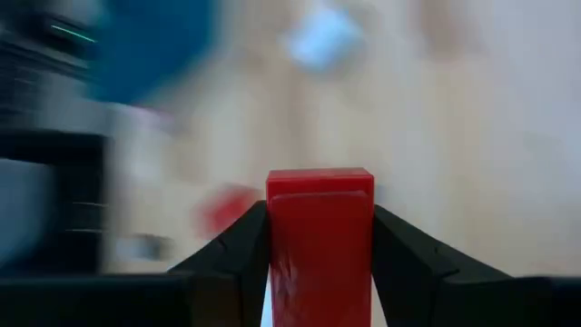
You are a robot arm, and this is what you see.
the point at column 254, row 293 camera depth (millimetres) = 73
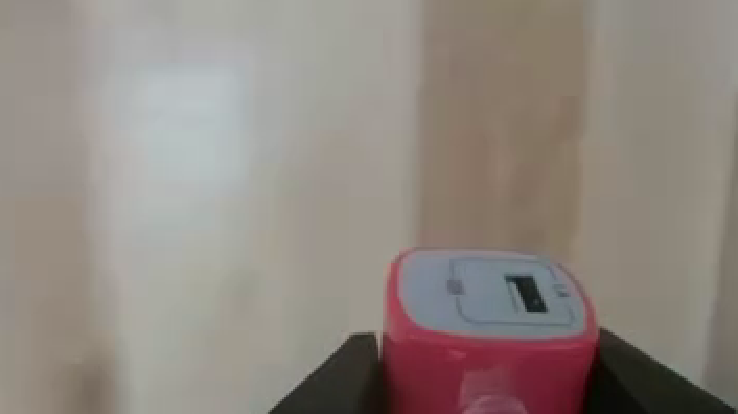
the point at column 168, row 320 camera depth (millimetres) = 196
